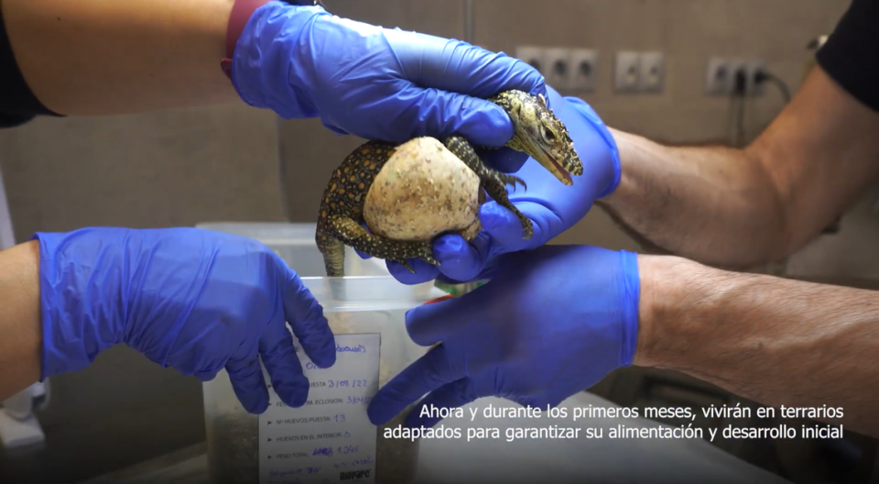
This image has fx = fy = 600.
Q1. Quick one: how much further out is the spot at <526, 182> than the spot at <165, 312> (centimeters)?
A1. About 8.1 centimetres

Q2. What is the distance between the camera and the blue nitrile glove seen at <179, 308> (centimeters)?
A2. About 34.3 centimetres

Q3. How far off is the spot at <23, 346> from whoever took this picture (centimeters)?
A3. About 31.2 centimetres

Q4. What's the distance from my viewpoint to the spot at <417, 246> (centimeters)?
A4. About 34.3 centimetres

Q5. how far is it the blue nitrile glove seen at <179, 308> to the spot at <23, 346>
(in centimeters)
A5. About 7.7 centimetres

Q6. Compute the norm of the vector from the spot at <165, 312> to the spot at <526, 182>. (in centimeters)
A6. About 24.7 centimetres

